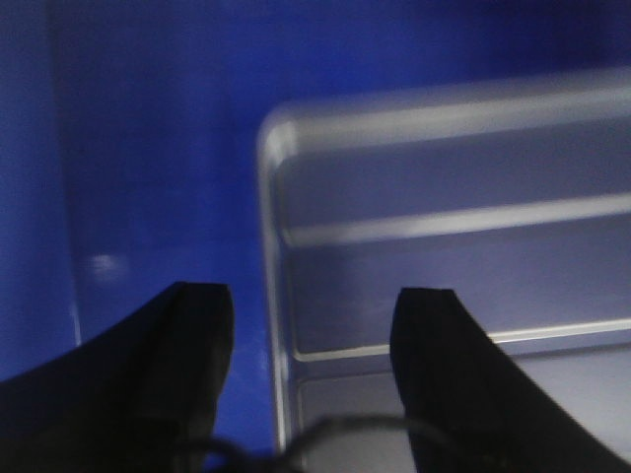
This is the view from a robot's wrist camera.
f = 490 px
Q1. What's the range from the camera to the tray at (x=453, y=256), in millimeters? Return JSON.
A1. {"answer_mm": 218}

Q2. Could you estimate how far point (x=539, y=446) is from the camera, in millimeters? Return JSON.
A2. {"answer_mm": 63}

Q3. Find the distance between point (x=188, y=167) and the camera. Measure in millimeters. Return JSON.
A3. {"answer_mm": 258}

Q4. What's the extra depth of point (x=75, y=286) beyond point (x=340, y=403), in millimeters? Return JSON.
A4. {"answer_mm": 32}

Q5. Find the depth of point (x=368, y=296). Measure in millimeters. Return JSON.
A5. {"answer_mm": 213}

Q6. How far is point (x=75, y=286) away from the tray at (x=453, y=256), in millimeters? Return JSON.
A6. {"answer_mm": 180}

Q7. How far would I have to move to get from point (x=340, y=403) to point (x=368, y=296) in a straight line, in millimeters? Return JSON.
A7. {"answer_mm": 47}

